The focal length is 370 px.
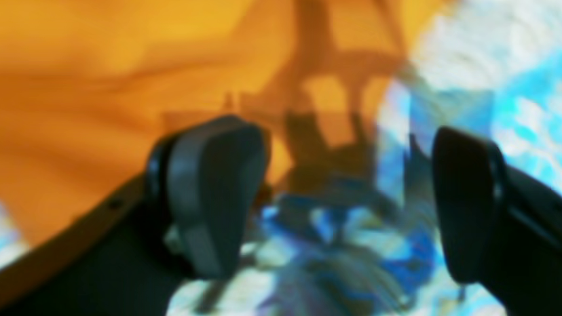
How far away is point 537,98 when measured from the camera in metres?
0.168

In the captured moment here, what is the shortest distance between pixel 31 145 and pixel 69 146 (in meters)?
0.013

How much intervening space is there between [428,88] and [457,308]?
118 millimetres

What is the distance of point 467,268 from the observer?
8.6cm

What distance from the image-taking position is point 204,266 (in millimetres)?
91

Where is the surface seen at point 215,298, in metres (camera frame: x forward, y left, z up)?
(0.172, 0.029, -0.064)

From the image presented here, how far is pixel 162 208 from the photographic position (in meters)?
0.083

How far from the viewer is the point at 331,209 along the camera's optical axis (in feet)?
0.557

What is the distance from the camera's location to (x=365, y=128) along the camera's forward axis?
0.539 feet

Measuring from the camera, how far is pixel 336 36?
0.513 feet

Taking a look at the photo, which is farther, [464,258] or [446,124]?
[446,124]

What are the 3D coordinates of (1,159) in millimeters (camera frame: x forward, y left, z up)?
(154, 104, -1)

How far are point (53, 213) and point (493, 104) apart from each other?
196mm

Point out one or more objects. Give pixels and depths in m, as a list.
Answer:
- T-shirt [34,30]: 0.149 m

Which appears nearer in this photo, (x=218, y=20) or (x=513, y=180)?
(x=513, y=180)

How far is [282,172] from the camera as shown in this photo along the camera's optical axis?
16.5 centimetres

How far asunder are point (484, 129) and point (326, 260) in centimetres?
9.9
